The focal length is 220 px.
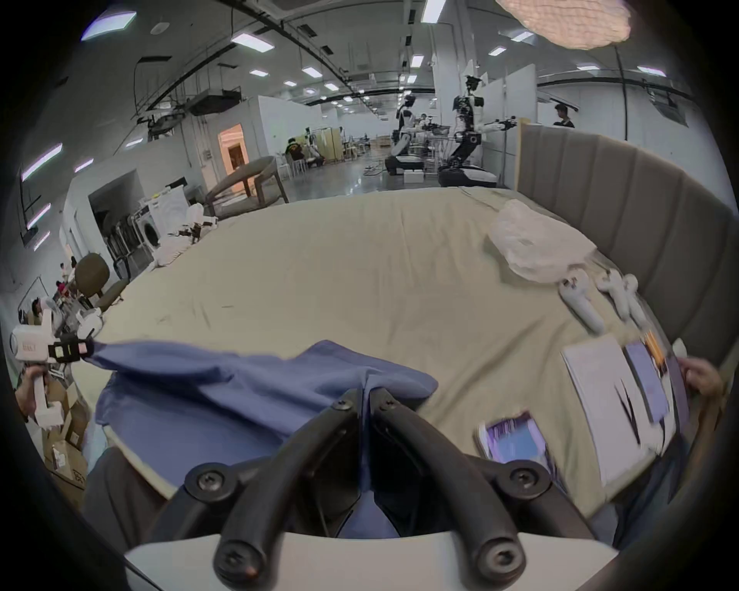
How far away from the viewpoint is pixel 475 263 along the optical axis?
421mm

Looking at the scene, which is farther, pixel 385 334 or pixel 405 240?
pixel 405 240

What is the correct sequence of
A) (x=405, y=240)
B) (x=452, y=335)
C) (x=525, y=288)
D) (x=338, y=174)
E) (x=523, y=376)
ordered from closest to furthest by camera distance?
(x=523, y=376), (x=452, y=335), (x=525, y=288), (x=405, y=240), (x=338, y=174)

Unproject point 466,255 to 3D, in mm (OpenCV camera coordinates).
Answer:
(213, -90, 447)

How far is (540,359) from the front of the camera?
237 millimetres

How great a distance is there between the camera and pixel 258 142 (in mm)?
5187

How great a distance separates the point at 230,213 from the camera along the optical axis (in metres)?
1.342

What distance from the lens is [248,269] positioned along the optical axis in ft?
1.691

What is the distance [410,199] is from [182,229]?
1211 mm

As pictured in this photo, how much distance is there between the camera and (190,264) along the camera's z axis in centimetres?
63.6

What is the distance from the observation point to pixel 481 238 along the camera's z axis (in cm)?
49.8

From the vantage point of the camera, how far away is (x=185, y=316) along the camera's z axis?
39.3 cm

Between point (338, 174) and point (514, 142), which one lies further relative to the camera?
point (338, 174)

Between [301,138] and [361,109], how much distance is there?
7.022 feet

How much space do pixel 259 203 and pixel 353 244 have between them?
1.160m

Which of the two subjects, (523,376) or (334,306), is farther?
(334,306)

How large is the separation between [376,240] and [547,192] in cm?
73.1

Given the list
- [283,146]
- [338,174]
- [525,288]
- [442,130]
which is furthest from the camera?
[283,146]

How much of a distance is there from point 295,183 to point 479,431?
18.444ft

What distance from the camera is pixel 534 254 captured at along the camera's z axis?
0.356 meters

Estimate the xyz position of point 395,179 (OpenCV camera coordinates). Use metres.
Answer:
(0.435, -2.005, 3.424)

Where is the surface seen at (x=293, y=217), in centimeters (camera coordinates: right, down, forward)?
(-29.9, -31.0, 79.3)

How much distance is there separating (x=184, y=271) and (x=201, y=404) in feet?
2.079
